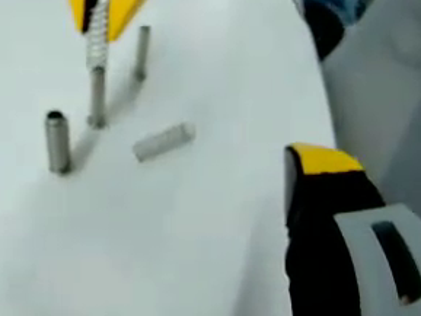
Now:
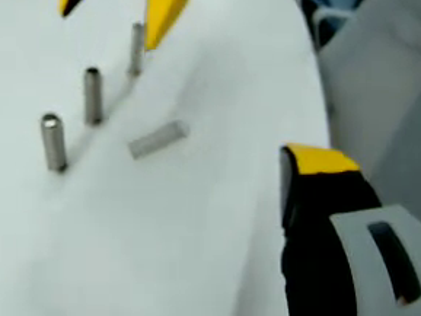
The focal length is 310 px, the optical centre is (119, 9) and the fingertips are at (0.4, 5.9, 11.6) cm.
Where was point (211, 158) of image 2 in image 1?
[216, 161]
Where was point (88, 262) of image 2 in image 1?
[91, 267]
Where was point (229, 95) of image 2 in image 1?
[235, 99]
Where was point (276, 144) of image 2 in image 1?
[281, 145]
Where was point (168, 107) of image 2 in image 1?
[174, 110]
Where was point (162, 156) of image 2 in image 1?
[167, 159]
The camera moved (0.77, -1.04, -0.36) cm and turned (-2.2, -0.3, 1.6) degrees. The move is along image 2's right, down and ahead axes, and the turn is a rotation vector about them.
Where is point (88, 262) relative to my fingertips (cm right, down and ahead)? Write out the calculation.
Same point in image 1: (91, 267)
Lens distortion: too large to triangulate
Depth by eye: about 14.7 cm
Right of the camera: about -2.0 cm
Down from the camera: about 16.0 cm
Offset = (right, down, depth) - fingertips = (-2.0, 16.0, 14.7) - (0.4, 5.9, 11.6) = (-2.4, 10.1, 3.1) cm
If I closed now, would that point be between the fingertips? no
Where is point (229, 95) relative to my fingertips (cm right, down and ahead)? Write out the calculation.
Same point in image 1: (235, 99)
Lens distortion: too large to triangulate
Depth by eye: about 29.7 cm
Right of the camera: about 11.3 cm
Down from the camera: about 8.8 cm
Offset = (right, down, depth) - fingertips = (11.3, 8.8, 29.7) - (0.4, 5.9, 11.6) = (10.9, 2.9, 18.1) cm
If I closed now, would that point be between the fingertips? no
